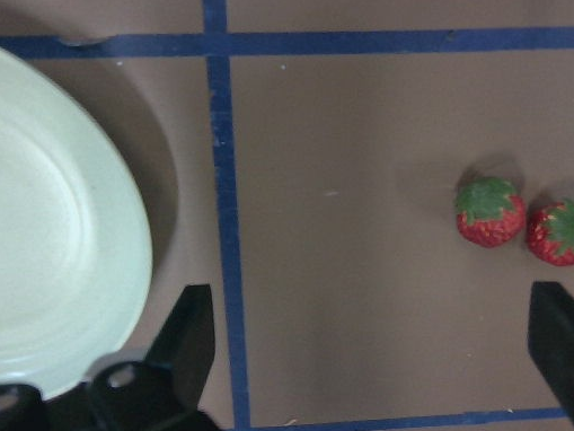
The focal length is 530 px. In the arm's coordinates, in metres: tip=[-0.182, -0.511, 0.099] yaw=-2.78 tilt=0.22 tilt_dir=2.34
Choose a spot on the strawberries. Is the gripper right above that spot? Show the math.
Strawberries: at (489, 211)
Spot straight below the gripper: (341, 166)
Gap right in the picture: about 0.065 m
Gap up in the picture: about -0.015 m
Picture right, in the arm's axes = (cos(yaw), sin(yaw)) = (cos(-2.78), sin(-2.78)) = (-0.935, -0.354)
Picture up, in the arm's axes = (-sin(yaw), cos(yaw)) = (0.354, -0.935)
Move = gap right * picture right + gap up * picture up = 0.065 * (-0.935, -0.354) + (-0.015) * (0.354, -0.935) = (-0.066, -0.009) m
Goal = tip + move = (-0.182, -0.511) + (-0.066, -0.009) = (-0.248, -0.520) m
Length of the move = sqrt((-0.066)^2 + (-0.009)^2) = 0.067 m
Lined up (within 0.02 m)? 0.067 >= 0.02, so no
